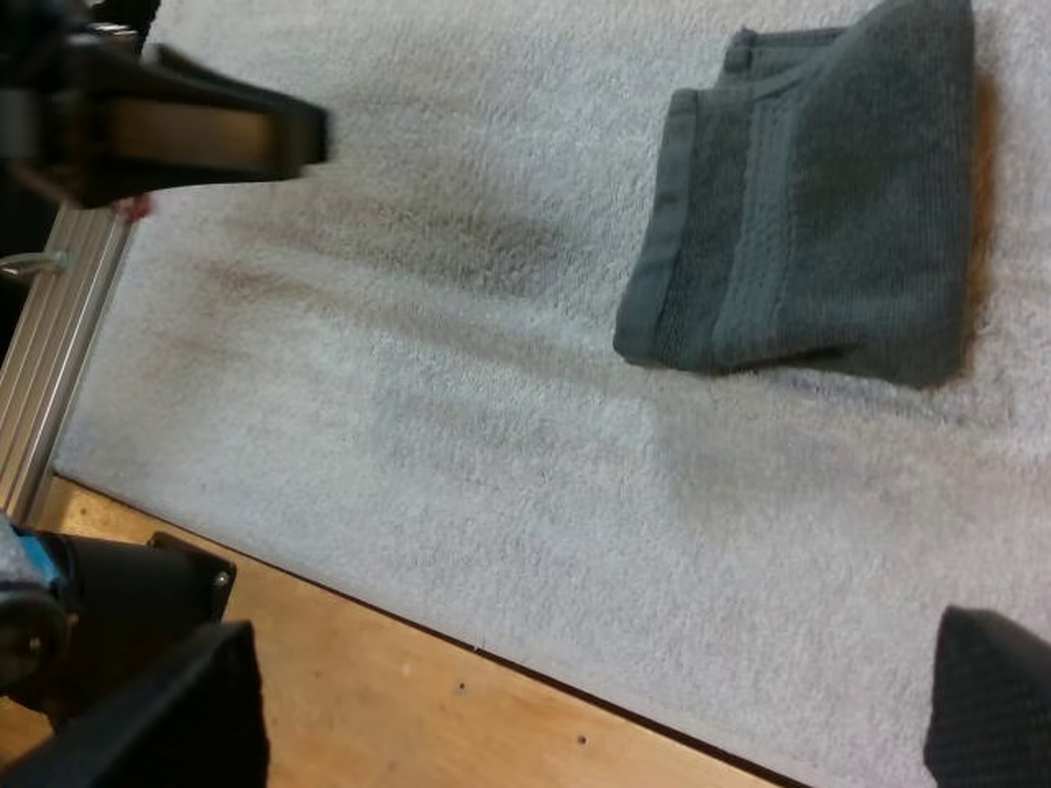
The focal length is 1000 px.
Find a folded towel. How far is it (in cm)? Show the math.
Location: (821, 215)
Endpoints: (657, 174), (972, 196)
Apparent size = √((972 − 657)² + (196 − 174)²) = 316 px
Physical size ≈ 12.9 cm
Distance from the camera = focal length × physical size / apparent size = 1000 × 12.9 / 316 = 40.8 cm
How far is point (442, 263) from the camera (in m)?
0.549
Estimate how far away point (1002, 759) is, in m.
0.091
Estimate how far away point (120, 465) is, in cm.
67.3
